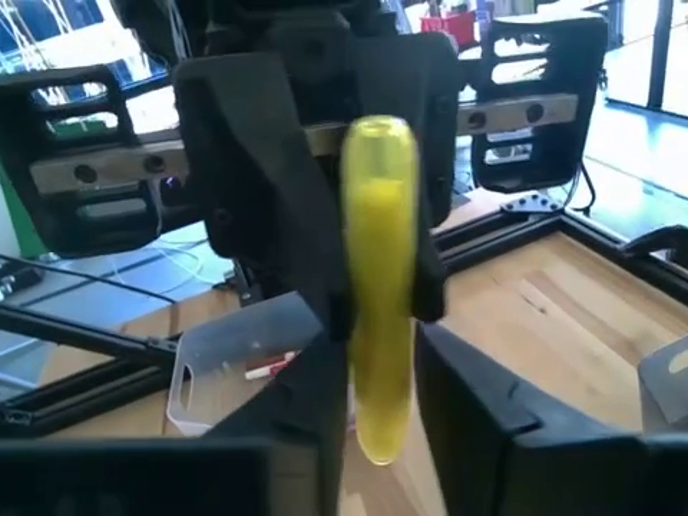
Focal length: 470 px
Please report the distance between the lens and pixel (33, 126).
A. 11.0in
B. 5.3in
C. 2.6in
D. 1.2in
B.
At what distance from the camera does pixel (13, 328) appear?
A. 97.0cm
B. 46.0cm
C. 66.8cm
B.
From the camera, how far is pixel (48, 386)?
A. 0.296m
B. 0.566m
B.
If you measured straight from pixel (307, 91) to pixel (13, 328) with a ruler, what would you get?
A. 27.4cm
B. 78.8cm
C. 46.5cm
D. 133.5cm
C.
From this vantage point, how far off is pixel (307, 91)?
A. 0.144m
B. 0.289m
A.
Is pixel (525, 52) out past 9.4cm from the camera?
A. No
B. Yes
B.
